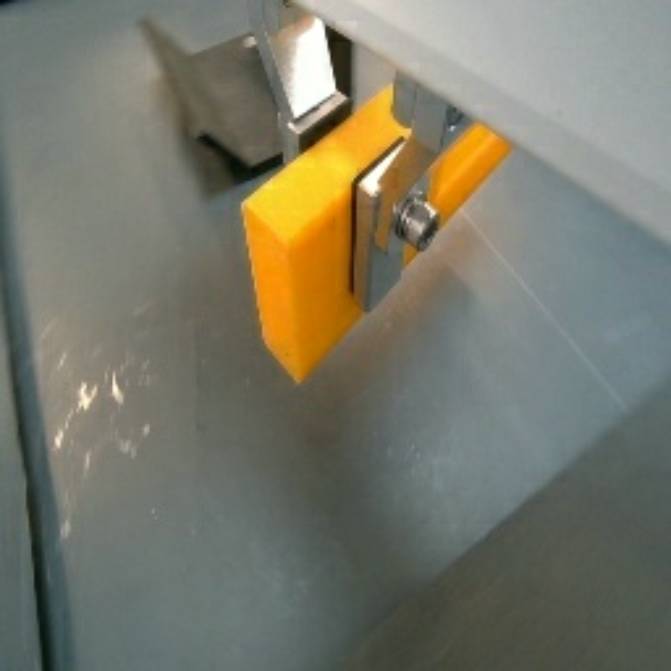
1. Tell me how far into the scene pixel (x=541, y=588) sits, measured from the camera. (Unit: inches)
about 5.2 inches
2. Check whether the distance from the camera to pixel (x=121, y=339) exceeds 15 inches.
no
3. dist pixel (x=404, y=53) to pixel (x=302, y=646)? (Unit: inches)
about 5.9 inches
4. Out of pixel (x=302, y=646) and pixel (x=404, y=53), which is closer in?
pixel (x=404, y=53)
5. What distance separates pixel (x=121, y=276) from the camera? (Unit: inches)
about 9.2 inches
